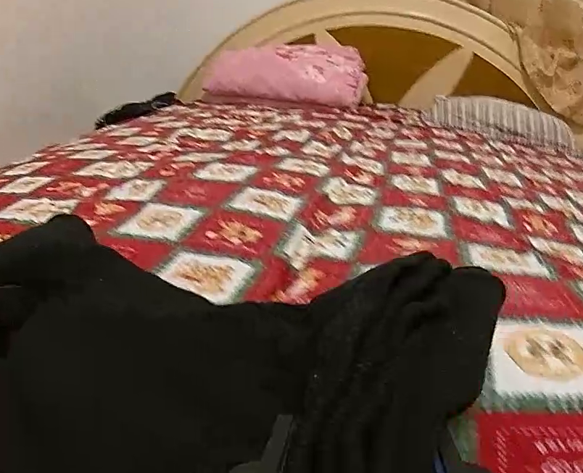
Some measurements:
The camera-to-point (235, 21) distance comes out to 6.3ft.
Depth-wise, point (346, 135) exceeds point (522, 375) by 2.8ft.
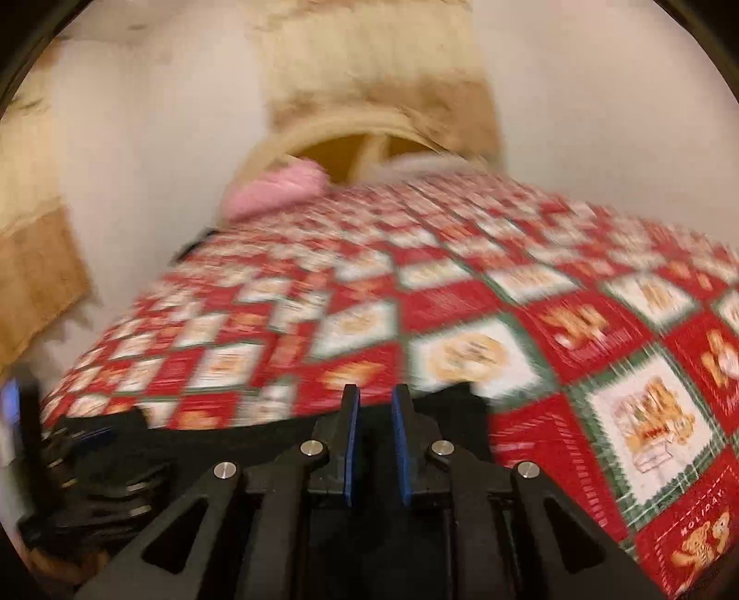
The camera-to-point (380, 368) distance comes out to 0.7ft.
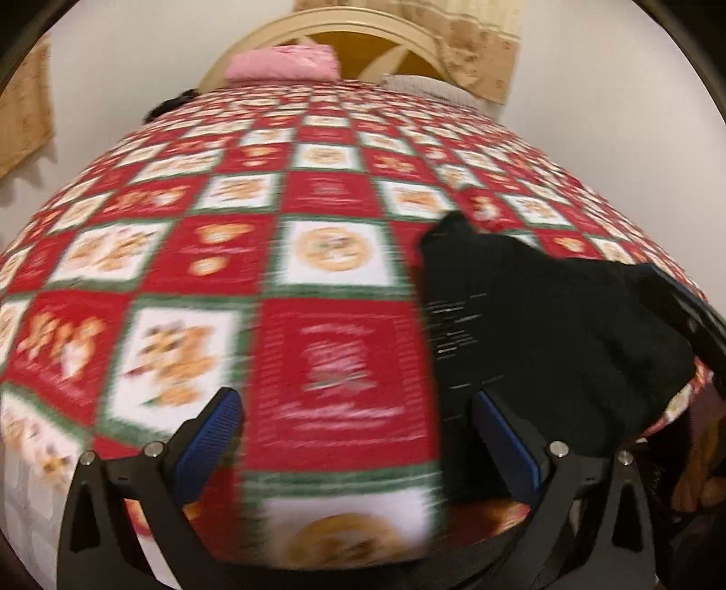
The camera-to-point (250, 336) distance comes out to 0.5ft.
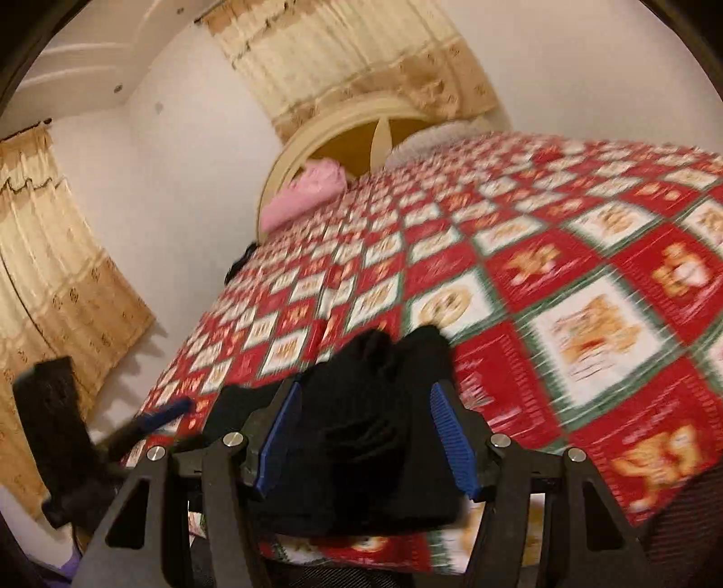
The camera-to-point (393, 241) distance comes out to 1.7ft.
